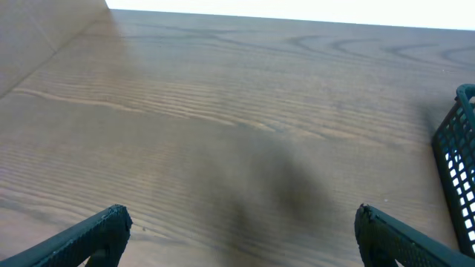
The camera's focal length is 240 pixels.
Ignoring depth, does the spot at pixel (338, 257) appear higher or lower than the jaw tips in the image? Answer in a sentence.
In the image, the spot at pixel (338, 257) appears lower than the jaw tips.
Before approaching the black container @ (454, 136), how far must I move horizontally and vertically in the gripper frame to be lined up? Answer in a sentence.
Go 25.8 centimeters right and 5.7 centimeters down.
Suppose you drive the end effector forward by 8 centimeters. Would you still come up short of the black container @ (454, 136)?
Yes.
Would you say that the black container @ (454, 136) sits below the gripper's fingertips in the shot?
No.
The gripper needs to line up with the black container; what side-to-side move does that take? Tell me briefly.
Roughly 25.8 centimeters right.
